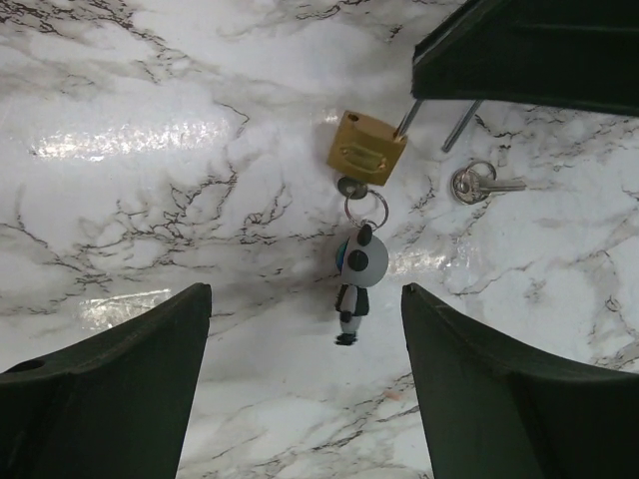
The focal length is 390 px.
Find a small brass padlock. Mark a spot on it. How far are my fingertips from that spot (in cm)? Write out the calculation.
Where the fingertips would meet: at (305, 293), depth ≈ 14.9 cm
Small brass padlock: at (365, 150), depth ≈ 17.7 cm
Ahead = object depth - fingertip depth = 17.7 - 14.9 = 2.8 cm
Right of the fingertips ≈ 2.6 cm
Down from the fingertips ≈ -6.1 cm
Total distance = √(ahead² + right² + down²) = √(2.8² + 2.6² + (-6.1)²) = 7.2 cm
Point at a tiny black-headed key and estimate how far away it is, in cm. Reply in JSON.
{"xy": [350, 188], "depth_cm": 19.6}
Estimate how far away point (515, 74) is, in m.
0.13
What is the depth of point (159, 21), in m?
0.17
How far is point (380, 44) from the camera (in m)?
0.19
